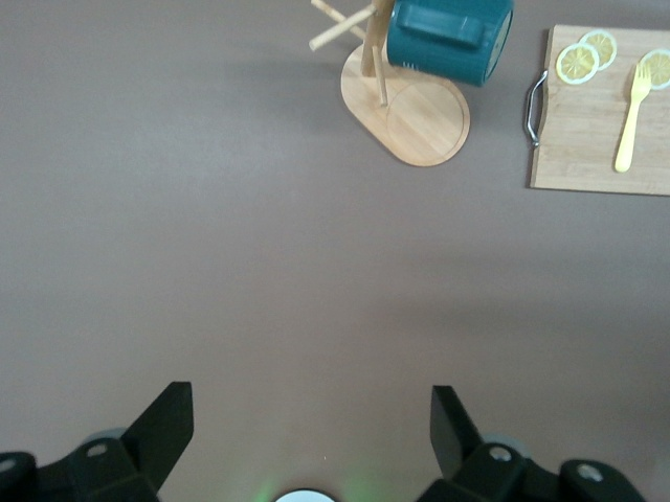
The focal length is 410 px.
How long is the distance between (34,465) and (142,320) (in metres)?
0.630

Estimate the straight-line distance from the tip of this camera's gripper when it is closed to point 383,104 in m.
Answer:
0.471

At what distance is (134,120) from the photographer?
633 mm

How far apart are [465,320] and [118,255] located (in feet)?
1.919

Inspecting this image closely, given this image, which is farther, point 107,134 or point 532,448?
point 532,448

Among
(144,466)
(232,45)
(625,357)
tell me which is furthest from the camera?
(625,357)

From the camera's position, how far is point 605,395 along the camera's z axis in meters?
0.699

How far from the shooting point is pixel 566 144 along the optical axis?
2.049 ft

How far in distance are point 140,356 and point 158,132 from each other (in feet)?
1.229

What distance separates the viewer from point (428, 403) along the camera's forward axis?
2.301 ft

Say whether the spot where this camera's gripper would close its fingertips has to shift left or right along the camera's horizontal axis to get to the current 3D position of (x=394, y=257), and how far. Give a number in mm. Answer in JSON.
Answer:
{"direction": "right", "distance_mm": 101}

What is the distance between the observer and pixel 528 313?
67.7 cm

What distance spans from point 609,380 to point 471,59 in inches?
24.49

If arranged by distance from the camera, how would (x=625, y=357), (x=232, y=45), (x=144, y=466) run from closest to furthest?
(x=144, y=466) < (x=232, y=45) < (x=625, y=357)

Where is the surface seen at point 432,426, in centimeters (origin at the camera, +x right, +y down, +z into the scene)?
(3.4, 6.2, 14.7)

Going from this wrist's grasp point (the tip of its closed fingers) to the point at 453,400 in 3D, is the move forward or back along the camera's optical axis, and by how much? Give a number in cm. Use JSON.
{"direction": "back", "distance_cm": 2.8}

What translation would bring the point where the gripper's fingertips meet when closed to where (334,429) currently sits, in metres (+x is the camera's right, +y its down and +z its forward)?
(0.004, 0.243, 0.545)

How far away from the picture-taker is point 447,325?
68.1 centimetres

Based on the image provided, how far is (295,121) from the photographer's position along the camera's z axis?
2.076 ft

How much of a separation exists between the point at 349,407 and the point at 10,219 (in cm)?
64.1

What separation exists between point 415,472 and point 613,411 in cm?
36.4

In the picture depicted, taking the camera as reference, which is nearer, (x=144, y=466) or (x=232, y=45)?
(x=144, y=466)

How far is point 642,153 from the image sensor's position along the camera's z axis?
0.627 m

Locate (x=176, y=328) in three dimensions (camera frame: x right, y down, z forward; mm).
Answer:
(-273, 124, 683)

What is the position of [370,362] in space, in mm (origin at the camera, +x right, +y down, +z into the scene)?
(54, 182, 691)

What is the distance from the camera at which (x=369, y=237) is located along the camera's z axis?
0.660 metres

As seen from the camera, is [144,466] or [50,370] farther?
[50,370]
